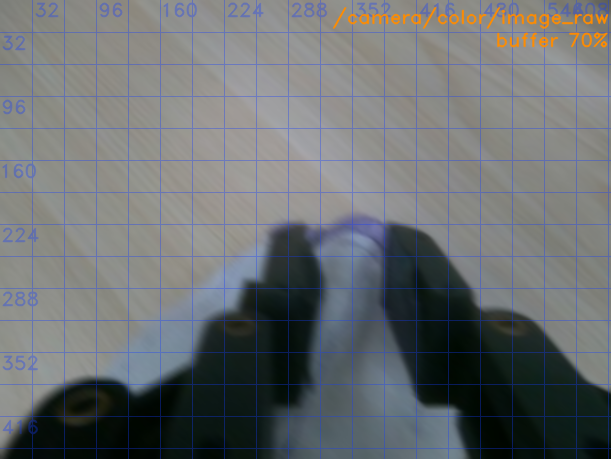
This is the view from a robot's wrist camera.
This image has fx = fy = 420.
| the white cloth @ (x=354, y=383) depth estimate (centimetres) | 10.2 |
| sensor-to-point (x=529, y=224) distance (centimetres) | 14.0 |
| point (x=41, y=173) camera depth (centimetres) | 15.7 |
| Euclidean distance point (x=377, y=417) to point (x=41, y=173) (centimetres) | 14.7 |
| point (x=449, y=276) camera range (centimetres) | 7.7 |
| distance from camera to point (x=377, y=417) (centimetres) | 10.0 |
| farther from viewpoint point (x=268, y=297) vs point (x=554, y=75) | point (x=554, y=75) |
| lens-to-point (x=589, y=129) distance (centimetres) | 14.9 |
